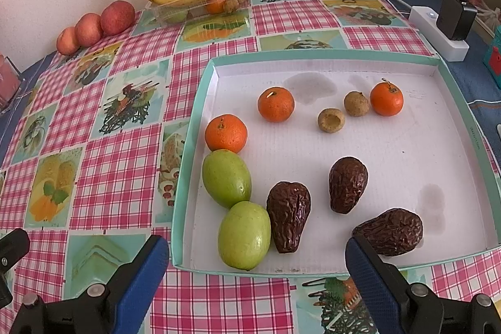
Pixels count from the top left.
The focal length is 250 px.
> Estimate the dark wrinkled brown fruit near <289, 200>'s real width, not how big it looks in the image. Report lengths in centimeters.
around 2.9 centimeters
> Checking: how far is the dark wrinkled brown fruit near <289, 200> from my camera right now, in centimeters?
around 18.9 centimeters
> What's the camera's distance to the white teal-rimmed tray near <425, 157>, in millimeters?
around 214 millimeters
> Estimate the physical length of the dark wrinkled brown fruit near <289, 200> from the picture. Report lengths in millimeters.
around 54 millimeters
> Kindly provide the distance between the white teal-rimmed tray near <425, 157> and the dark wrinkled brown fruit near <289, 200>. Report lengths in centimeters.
around 15.2 centimeters
